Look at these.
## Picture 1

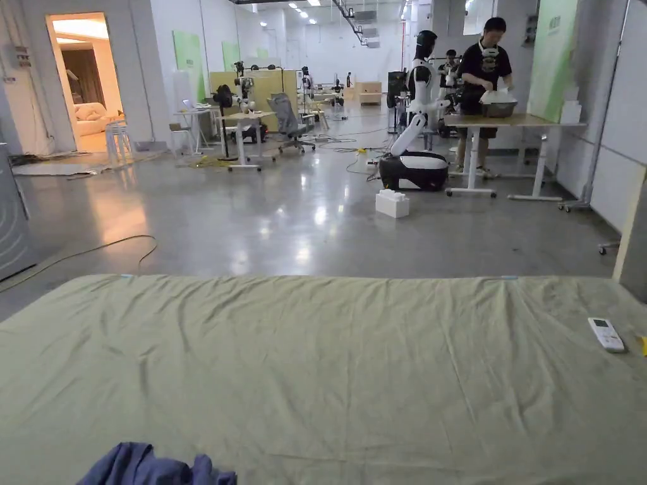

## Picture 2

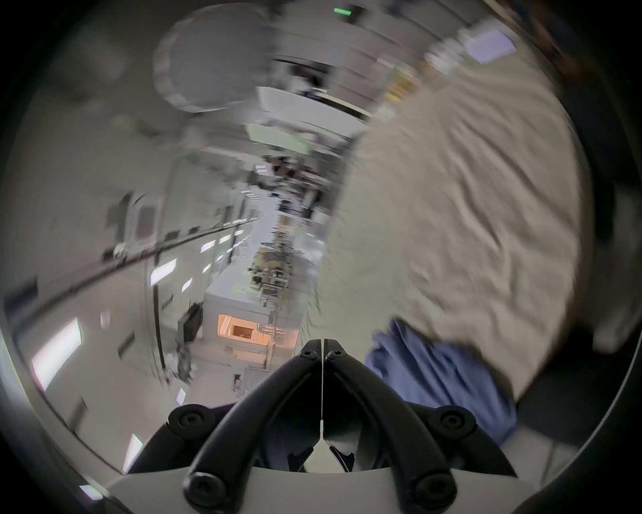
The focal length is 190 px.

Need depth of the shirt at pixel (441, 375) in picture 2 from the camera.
0.8 feet

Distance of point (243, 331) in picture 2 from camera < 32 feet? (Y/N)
Y

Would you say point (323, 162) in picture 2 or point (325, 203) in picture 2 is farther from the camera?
point (323, 162) in picture 2

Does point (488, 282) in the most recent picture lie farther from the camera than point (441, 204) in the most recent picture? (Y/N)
N

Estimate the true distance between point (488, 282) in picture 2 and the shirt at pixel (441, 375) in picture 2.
0.5 feet

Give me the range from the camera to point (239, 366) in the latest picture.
21.1 feet

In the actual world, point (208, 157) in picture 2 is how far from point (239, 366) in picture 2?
27.3 feet

